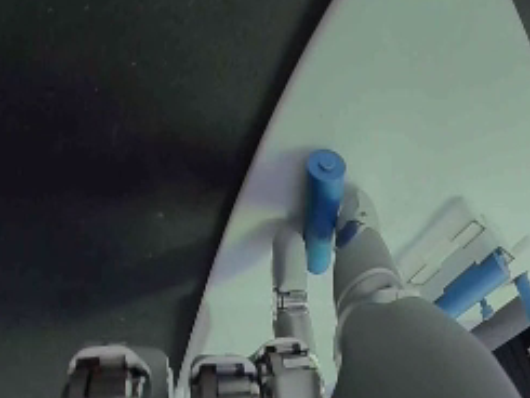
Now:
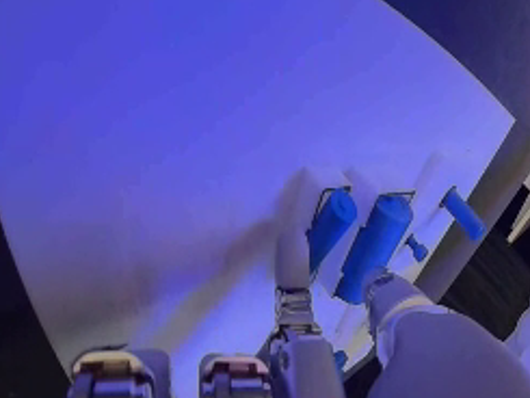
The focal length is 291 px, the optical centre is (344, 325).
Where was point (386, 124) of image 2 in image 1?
[516, 194]
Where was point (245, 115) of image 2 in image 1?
[461, 132]
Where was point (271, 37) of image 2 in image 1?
[499, 95]
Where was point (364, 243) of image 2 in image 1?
[474, 273]
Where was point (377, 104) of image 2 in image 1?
[519, 177]
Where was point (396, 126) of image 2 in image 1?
[520, 200]
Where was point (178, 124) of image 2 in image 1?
[432, 106]
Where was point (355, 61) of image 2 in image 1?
[525, 141]
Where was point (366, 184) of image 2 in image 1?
[494, 230]
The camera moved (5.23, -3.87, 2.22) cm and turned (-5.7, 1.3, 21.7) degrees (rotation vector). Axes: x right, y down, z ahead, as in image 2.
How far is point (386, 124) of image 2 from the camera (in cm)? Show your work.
In image 1: (516, 194)
Lens distortion: too large to triangulate
Depth ≈ 13.6 cm
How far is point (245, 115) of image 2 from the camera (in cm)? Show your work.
In image 1: (461, 132)
Lens distortion: too large to triangulate
Depth ≈ 8.5 cm
